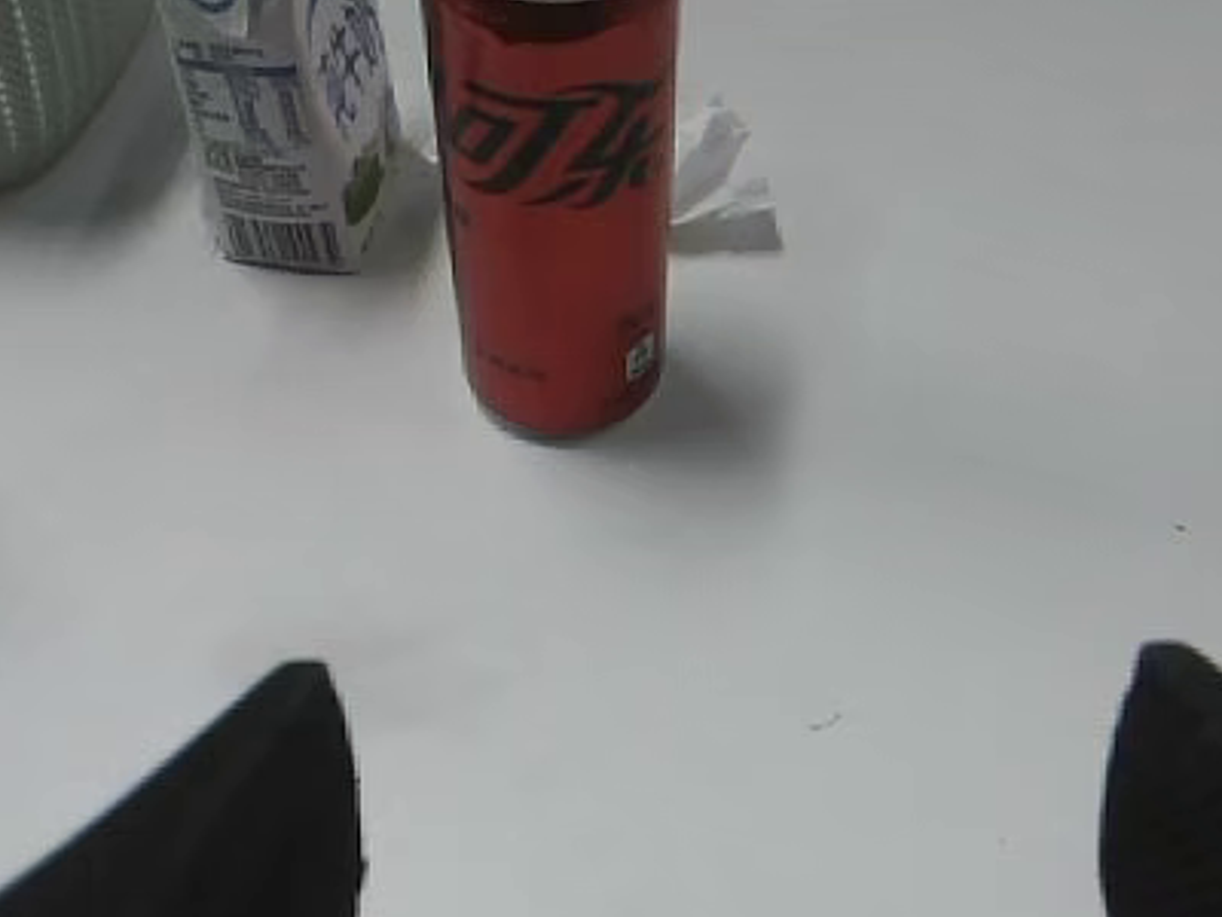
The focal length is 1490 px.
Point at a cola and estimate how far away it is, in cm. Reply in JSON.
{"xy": [551, 148], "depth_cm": 32.9}
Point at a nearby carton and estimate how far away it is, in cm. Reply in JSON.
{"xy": [279, 50], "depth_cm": 37.7}
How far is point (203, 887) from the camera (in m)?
0.09
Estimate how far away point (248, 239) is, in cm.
43.0
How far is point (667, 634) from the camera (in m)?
0.37
